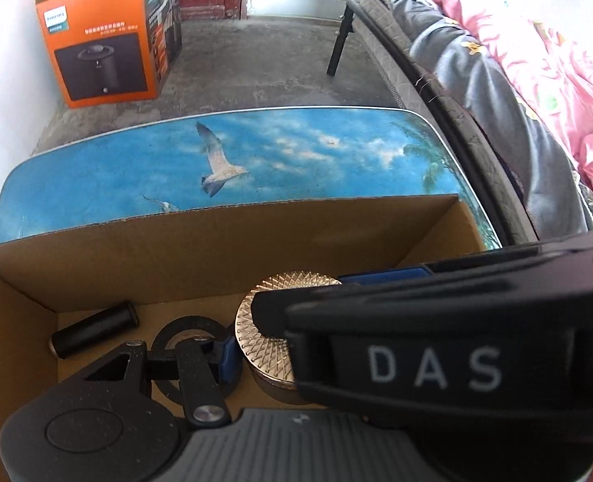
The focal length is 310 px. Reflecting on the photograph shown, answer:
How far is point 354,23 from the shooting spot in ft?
3.137

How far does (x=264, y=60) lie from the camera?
121.9 cm

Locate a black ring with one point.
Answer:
[185,325]

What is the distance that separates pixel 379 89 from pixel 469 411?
1426 millimetres

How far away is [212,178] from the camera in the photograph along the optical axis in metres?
0.291

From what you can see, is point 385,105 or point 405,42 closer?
point 405,42

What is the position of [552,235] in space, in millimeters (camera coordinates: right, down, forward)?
(340, -11, 302)

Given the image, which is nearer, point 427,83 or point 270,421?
point 270,421

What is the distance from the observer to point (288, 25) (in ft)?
4.702

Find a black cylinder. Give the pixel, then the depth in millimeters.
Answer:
(94, 330), 184 millimeters

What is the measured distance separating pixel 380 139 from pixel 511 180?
8.77 inches

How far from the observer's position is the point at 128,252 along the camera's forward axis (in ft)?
0.493

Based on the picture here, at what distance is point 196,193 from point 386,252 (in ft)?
0.592

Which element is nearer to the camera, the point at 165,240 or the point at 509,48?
the point at 165,240

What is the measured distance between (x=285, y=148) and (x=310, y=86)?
3.253 feet

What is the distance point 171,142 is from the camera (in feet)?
1.005

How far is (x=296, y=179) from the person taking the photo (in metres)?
0.305

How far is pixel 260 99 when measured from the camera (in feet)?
3.519

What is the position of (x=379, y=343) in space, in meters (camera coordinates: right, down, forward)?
(0.012, 0.015, 0.043)
